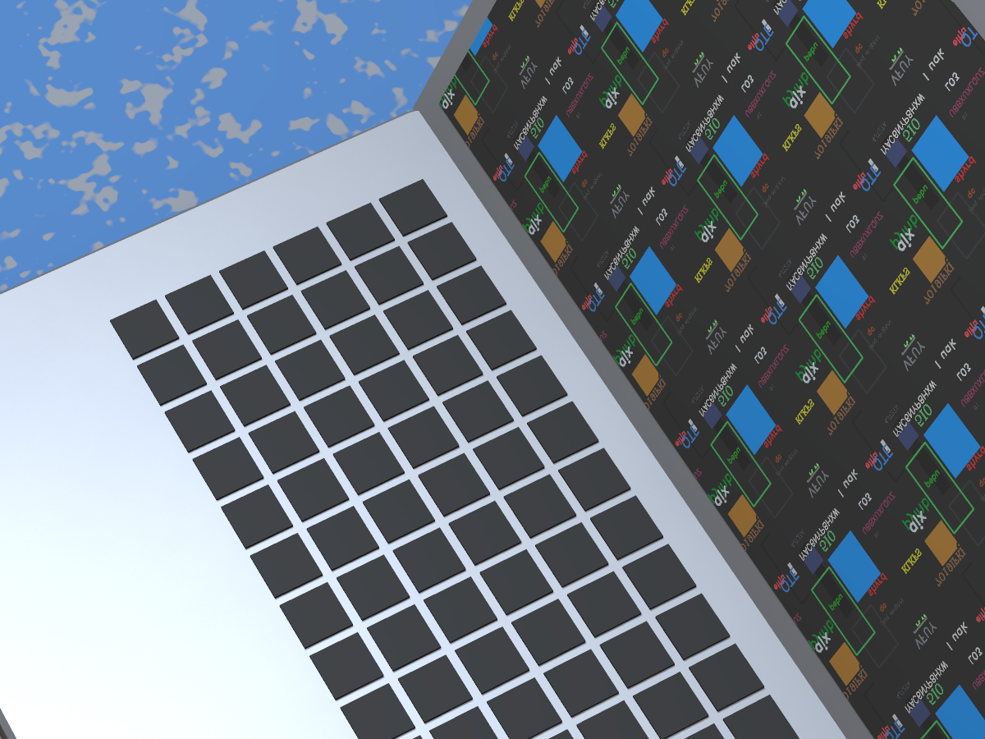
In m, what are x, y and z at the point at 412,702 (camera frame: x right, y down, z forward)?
(-0.023, 0.096, 0.934)

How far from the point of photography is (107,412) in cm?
98.6

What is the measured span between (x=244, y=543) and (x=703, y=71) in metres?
0.195

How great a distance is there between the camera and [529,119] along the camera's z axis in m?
1.004

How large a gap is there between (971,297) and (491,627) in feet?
0.585

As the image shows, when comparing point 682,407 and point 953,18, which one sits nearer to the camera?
point 953,18

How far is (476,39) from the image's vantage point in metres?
1.019

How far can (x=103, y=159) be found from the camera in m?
1.053

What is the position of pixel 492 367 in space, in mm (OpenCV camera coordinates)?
(0, -1, 995)

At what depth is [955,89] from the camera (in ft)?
2.844

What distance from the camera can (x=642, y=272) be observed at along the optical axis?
3.192 ft

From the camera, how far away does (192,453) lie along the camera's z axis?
0.978 meters

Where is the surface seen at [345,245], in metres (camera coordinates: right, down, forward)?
(-0.047, -0.039, 1.018)

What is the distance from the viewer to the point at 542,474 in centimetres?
97.6

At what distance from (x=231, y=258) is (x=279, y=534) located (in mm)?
101

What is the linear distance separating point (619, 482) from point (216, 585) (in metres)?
0.125

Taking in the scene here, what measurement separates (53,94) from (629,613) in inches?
10.73

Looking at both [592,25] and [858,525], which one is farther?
[592,25]

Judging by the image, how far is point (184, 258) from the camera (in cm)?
101.6

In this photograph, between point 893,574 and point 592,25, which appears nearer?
point 893,574
